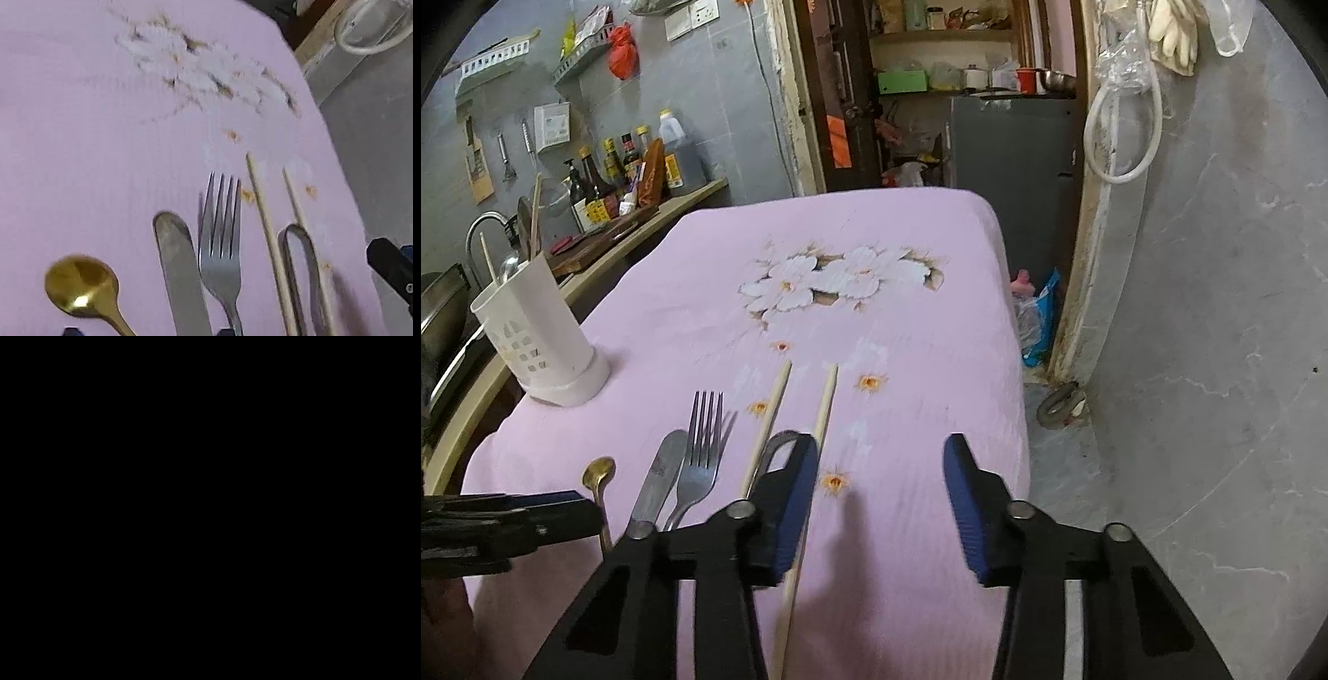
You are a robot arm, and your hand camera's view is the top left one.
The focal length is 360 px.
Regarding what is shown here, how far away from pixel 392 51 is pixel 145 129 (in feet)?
2.838

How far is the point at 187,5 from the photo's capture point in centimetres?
39.1

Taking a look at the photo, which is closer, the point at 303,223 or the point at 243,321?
the point at 243,321

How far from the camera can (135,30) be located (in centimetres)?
29.5

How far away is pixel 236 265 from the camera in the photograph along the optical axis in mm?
181

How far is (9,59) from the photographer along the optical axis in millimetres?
195

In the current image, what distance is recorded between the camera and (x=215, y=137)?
0.241m

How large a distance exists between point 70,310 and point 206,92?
0.661ft

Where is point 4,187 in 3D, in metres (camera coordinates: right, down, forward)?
(-0.090, 0.006, 0.141)

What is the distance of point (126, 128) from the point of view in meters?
0.202

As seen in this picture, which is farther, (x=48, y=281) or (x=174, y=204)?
(x=174, y=204)

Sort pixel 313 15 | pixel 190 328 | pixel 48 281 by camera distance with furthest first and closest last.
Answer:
pixel 313 15
pixel 190 328
pixel 48 281

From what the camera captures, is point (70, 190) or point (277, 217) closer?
point (70, 190)

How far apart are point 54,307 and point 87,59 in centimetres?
17.4

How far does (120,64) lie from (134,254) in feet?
0.497

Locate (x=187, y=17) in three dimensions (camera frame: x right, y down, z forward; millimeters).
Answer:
(-15, -167, 368)

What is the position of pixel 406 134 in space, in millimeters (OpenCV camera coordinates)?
(466, -101, 734)

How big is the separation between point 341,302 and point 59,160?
188 millimetres

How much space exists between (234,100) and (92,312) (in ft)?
0.702

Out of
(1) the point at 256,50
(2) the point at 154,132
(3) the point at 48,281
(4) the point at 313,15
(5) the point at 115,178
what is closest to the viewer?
(3) the point at 48,281

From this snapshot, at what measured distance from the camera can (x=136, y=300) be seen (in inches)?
5.47

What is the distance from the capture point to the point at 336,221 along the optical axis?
0.258 m

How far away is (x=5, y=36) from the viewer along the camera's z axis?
0.682 feet
